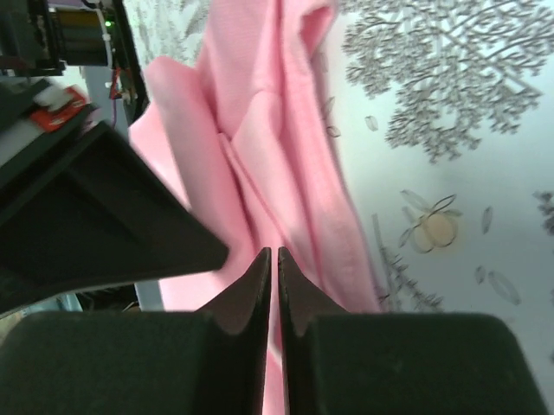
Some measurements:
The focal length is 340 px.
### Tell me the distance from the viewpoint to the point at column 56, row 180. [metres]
0.121 m

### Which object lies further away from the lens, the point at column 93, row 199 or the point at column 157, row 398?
the point at column 93, row 199

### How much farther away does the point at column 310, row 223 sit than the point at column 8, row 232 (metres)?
0.038 m

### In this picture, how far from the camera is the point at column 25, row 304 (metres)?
0.104 m

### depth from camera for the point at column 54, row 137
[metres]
0.109 m

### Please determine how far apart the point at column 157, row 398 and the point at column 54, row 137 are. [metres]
0.108 m

